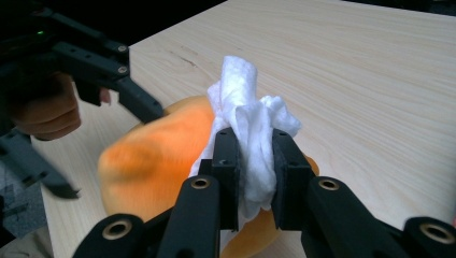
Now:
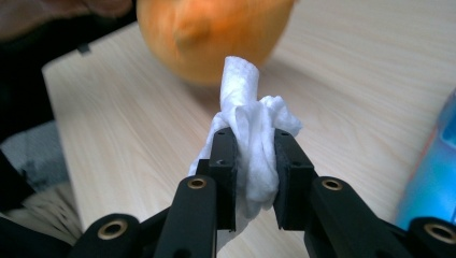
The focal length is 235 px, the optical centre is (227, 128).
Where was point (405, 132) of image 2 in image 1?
[428, 184]
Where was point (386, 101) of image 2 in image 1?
[401, 145]
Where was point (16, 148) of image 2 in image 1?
out of view
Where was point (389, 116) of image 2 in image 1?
[407, 163]
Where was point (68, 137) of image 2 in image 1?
hidden
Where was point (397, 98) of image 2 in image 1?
[412, 141]
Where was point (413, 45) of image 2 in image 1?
[419, 80]
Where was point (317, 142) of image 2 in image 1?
hidden
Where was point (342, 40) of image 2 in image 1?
[345, 73]
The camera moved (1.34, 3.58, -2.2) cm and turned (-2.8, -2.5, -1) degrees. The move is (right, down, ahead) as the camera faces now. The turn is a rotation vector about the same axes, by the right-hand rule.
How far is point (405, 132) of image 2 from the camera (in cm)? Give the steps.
Match in image 1: (428, 184)
Lens distortion: small
Without the rotation = (428, 184) rotated by (2.8, 2.5, 1) degrees = (443, 178)
Parallax in y = 178 - 132 = 46 px
Pixels from centre = 178 - 128 = 50 px
Depth = (focal length * move down - pixels from centre * move ahead) / parallax = (235 * 3.58 - 50 * (-2.2)) / 46 = (841.3 - (-110)) / 46 = 951.3 / 46 = 20.7 cm
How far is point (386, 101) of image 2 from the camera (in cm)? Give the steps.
Match in image 1: (401, 145)
Lens distortion: small
Without the rotation = (401, 145) rotated by (2.8, 2.5, 1) degrees = (417, 137)
Parallax in y = 137 - 101 = 36 px
Pixels from centre = 137 - 128 = 9 px
Depth = (focal length * move down - pixels from centre * move ahead) / parallax = (235 * 3.58 - 9 * (-2.2)) / 36 = (841.3 - (-19.8)) / 36 = 861.1 / 36 = 23.9 cm
